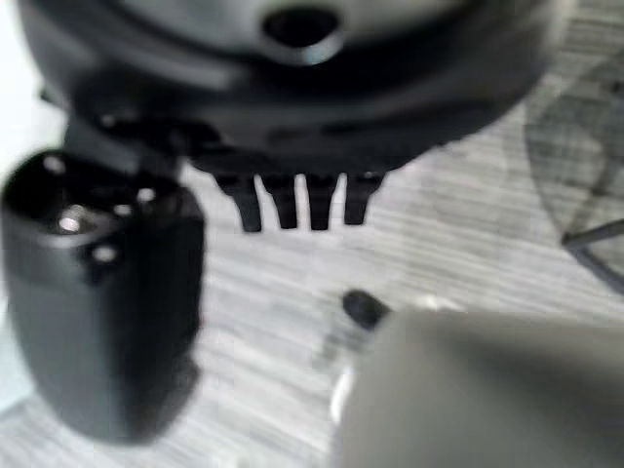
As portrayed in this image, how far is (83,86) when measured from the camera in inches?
1.76

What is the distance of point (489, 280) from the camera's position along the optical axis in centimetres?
54.9

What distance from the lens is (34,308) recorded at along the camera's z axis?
5.7 centimetres

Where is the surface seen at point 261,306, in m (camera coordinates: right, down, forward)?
(-0.114, 0.145, 0.679)

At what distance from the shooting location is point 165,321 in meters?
0.071

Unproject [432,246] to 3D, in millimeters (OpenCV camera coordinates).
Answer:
(242, 4, 588)

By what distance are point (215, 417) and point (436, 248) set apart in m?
0.609

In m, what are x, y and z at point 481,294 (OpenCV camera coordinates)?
(0.316, 0.095, 0.548)

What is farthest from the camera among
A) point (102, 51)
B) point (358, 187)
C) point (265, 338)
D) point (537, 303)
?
point (265, 338)

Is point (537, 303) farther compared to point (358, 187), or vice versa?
point (537, 303)

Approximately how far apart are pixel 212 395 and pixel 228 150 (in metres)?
0.751

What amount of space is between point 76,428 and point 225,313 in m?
0.655

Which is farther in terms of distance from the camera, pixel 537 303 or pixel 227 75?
pixel 537 303

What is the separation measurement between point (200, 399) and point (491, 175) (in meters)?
0.797

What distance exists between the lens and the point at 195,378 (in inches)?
4.14

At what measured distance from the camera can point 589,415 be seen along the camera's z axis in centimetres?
13.4

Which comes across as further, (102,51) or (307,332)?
(307,332)

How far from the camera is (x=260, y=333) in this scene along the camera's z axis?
0.668m

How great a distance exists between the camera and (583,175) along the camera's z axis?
53.3cm

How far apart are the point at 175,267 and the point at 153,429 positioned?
0.054m

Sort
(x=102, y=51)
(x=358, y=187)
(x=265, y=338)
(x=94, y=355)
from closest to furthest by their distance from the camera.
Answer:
(x=102, y=51) → (x=94, y=355) → (x=358, y=187) → (x=265, y=338)

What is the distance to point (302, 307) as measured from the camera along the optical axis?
0.648m

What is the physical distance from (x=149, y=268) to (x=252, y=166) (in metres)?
0.031
